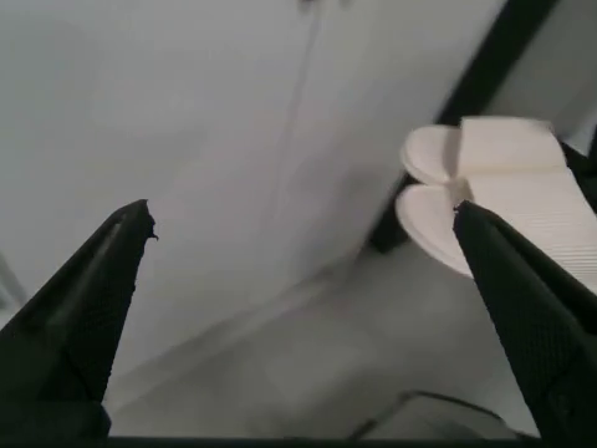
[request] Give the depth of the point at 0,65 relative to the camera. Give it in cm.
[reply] 13.3 cm
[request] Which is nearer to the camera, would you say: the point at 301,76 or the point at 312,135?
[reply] the point at 301,76
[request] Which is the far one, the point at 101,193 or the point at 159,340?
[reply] the point at 159,340
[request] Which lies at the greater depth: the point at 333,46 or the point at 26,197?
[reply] the point at 333,46
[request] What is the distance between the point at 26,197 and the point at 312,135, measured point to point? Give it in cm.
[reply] 19.4 cm
